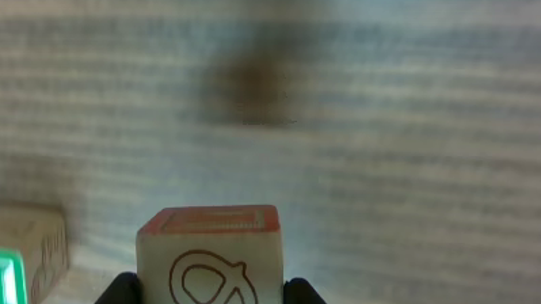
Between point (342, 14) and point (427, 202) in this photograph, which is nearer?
point (342, 14)

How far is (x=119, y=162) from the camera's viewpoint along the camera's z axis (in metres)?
0.157

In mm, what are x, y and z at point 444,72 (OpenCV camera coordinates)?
(54, -25, 144)

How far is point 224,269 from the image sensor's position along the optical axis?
0.284ft

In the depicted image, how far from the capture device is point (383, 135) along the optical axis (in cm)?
15.2

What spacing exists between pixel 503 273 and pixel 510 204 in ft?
0.091

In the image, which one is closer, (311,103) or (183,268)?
(183,268)

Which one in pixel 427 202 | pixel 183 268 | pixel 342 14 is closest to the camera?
pixel 183 268

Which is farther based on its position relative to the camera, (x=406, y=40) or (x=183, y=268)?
(x=406, y=40)

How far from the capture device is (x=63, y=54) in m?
0.144

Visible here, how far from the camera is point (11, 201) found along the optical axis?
6.46 inches

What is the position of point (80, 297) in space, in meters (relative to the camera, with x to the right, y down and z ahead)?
(-0.079, 0.061, 0.178)

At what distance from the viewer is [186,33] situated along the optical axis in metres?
0.141

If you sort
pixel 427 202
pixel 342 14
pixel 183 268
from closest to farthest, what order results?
1. pixel 183 268
2. pixel 342 14
3. pixel 427 202

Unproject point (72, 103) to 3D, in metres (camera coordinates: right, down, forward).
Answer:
(-0.071, -0.017, 0.150)

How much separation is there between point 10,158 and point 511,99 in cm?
17.6

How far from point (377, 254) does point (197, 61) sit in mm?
95

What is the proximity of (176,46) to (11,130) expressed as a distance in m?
0.071

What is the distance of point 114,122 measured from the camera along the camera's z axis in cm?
15.2

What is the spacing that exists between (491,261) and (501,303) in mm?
19

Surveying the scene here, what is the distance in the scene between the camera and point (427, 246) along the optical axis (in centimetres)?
16.6

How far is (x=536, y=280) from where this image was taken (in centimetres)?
16.9
